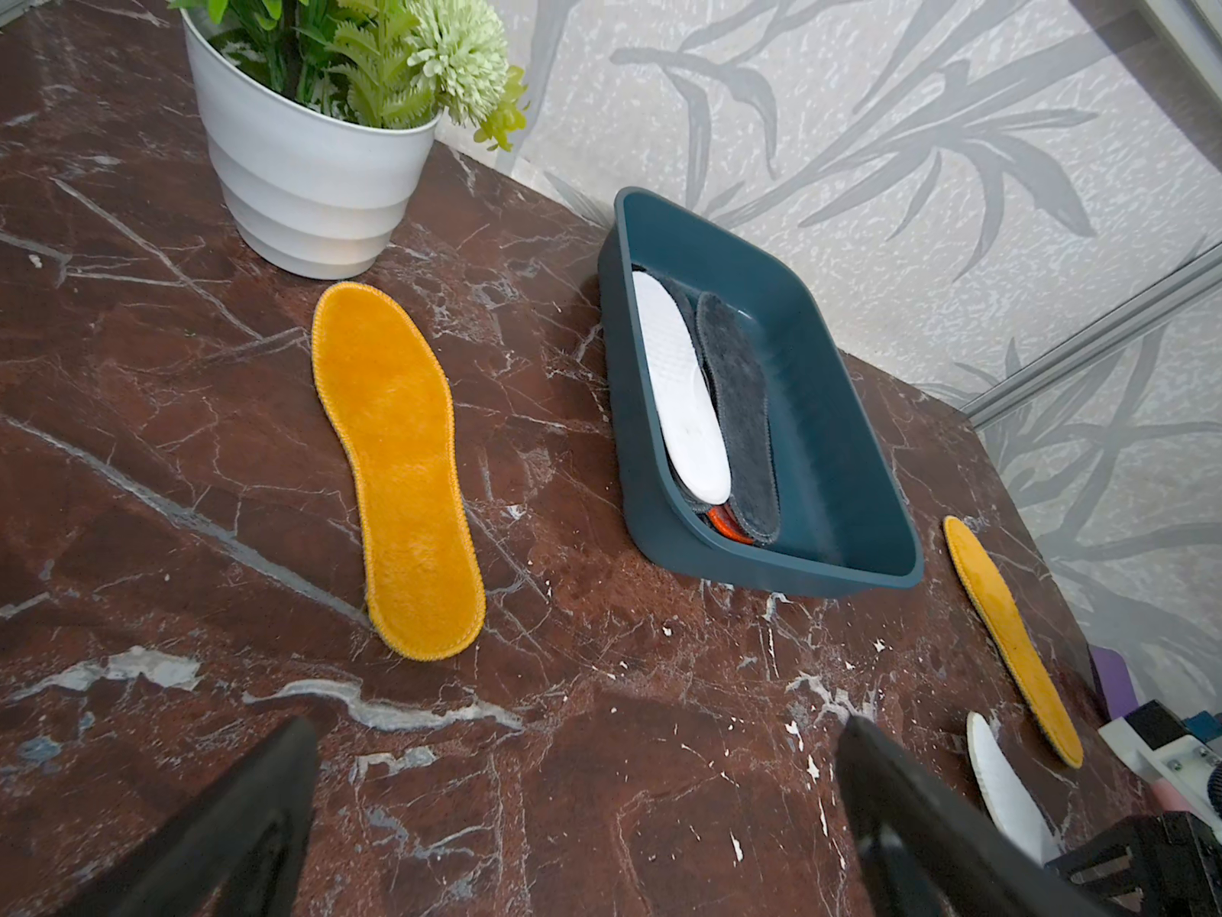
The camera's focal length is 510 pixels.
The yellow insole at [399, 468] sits 29.6 centimeters from the camera.
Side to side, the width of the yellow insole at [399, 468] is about 5.9 centimeters.
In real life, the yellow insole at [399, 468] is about 23.8 centimeters long.
